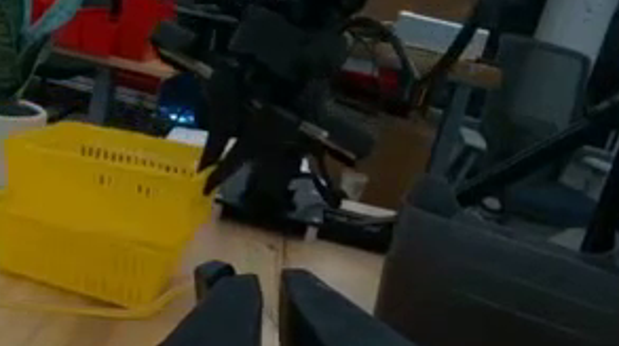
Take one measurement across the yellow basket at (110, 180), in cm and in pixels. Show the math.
Real span ~ 15.6 cm
Opposite edges: (8, 162), (212, 198)
Apparent span = sqrt((212 - 8)**2 + (198 - 162)**2) = 207 px
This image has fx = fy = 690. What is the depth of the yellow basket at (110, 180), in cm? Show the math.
Distance = focal length * real span / apparent span = 690 * 15.6 / 207 = 52.0 cm
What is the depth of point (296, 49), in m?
0.462
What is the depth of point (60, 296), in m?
0.501
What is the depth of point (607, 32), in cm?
436.0
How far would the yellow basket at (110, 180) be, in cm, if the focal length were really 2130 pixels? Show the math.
Distance = focal length * real span / apparent span = 2130 * 15.6 / 207 = 160.5 cm
